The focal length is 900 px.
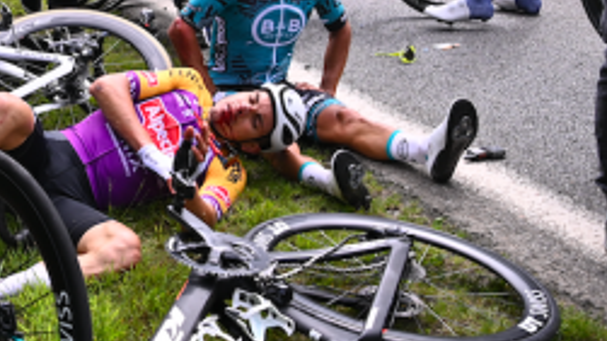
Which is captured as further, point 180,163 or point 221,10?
point 221,10

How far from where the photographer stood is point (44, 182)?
144 inches

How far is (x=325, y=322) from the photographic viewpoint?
8.79ft

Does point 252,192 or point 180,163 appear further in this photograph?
point 252,192

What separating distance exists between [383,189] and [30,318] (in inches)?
84.6

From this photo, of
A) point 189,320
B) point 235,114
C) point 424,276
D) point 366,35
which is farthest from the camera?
point 366,35

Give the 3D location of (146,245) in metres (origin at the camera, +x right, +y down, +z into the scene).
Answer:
(-0.66, 0.32, 3.77)

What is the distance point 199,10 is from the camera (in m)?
4.74

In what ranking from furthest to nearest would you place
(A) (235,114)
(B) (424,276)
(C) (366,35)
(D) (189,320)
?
(C) (366,35) → (A) (235,114) → (B) (424,276) → (D) (189,320)

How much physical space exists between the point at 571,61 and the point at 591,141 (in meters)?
1.26

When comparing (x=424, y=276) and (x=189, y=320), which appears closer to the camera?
(x=189, y=320)

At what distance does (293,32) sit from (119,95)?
1.29 meters

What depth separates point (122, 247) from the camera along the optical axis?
3.46 m

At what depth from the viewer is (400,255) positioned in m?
3.04

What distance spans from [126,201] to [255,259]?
1480 millimetres

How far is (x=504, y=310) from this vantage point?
3315 millimetres

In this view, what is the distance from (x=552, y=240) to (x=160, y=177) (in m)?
1.60

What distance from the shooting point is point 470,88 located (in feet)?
18.2

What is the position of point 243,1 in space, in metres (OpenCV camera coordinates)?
(-0.31, -0.86, 4.66)

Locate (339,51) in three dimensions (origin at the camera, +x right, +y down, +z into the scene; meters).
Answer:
(0.18, -0.64, 5.01)

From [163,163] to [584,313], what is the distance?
1.59m

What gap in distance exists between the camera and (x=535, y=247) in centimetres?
378

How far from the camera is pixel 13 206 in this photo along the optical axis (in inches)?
77.4
